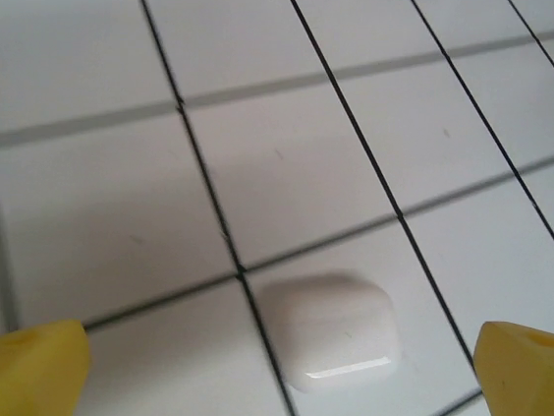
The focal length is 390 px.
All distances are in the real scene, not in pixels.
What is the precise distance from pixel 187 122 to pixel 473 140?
18.9 cm

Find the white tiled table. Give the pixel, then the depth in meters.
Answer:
(287, 158), 0.222 meters

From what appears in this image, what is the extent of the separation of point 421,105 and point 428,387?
6.82 inches

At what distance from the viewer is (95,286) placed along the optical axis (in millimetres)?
176

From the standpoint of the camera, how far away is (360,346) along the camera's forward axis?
195 millimetres

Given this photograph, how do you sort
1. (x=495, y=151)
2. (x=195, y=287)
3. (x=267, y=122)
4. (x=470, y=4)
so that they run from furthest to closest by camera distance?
1. (x=470, y=4)
2. (x=495, y=151)
3. (x=267, y=122)
4. (x=195, y=287)

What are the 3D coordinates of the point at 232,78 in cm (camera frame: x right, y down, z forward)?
(-2.7, -7.8, 23.2)

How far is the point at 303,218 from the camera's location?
0.694 ft

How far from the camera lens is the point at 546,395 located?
0.250 feet

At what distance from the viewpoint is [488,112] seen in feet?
0.897

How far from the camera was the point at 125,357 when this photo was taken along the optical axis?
6.66 inches

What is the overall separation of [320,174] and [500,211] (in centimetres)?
12.1

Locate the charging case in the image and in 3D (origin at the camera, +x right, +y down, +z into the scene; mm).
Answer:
(340, 341), at (31, 66, 194)

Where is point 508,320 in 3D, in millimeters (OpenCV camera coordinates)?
(131, 63, 220)

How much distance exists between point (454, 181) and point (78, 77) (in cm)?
23.0

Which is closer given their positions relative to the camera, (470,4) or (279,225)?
(279,225)

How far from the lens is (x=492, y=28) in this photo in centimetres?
30.8

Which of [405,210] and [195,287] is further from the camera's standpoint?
[405,210]

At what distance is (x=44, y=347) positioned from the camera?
0.079 m
